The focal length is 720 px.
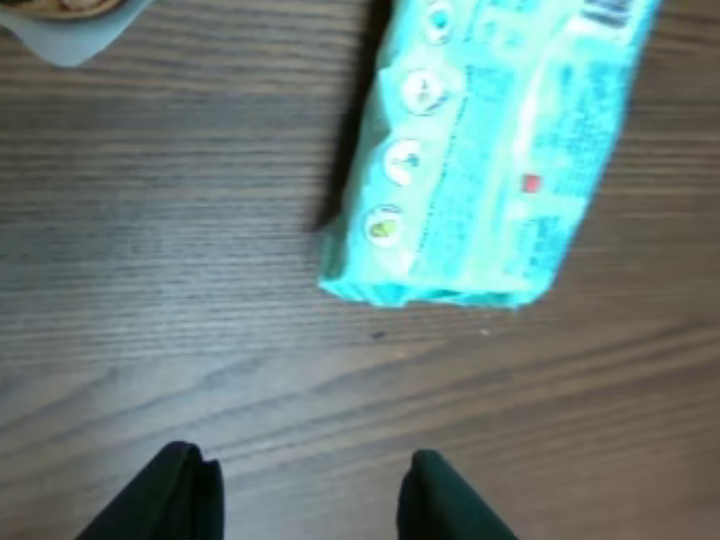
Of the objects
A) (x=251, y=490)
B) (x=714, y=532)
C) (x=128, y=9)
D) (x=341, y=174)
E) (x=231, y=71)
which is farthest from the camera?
(x=714, y=532)

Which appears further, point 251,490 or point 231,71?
point 251,490

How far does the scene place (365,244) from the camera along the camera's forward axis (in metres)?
0.199

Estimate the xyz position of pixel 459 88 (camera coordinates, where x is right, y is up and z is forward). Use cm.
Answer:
(2.5, 4.7, 18.5)

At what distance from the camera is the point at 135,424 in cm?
24.2

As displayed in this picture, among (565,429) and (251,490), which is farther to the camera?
(565,429)

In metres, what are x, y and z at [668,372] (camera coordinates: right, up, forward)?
(0.127, -0.042, 0.309)

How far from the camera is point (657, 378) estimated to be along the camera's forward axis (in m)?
0.308

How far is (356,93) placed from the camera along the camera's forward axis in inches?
7.99

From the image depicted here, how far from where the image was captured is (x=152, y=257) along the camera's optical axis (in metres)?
0.211

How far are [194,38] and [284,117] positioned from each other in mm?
34

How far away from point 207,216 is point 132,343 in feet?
0.166

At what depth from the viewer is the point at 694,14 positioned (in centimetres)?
22.2

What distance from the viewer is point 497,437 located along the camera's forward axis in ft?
0.982

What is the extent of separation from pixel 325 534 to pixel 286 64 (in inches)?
7.78

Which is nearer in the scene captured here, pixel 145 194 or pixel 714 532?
pixel 145 194

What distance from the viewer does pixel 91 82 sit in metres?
0.179

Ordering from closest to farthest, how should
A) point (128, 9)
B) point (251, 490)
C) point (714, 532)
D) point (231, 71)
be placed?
point (128, 9) → point (231, 71) → point (251, 490) → point (714, 532)

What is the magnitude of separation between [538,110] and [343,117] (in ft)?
0.179

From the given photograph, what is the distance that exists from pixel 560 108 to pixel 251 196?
9.2cm

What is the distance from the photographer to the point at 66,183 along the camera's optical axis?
191mm

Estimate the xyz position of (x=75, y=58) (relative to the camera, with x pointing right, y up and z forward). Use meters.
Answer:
(-0.051, 0.038, 0.123)

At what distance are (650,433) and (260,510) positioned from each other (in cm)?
17.4
